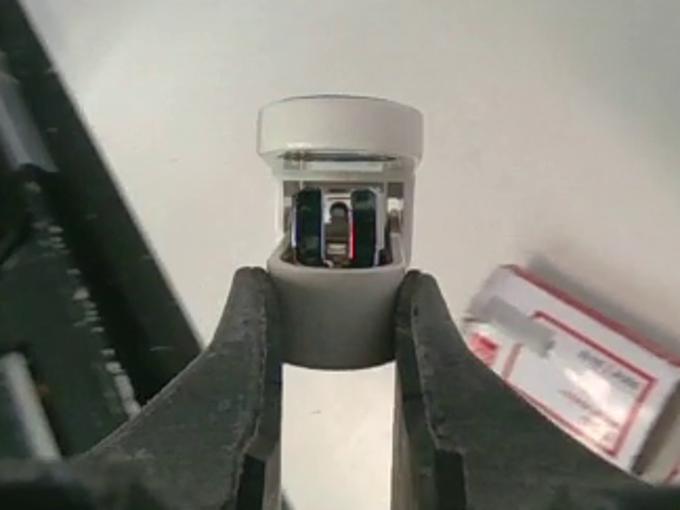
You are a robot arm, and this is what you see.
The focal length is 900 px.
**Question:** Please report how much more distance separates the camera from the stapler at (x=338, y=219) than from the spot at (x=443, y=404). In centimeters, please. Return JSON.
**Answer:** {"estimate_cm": 4.9}

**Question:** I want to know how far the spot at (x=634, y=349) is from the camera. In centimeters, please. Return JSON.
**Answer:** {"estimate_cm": 26.0}

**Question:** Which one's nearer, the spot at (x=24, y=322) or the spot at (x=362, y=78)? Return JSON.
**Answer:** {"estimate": "spot at (x=362, y=78)"}

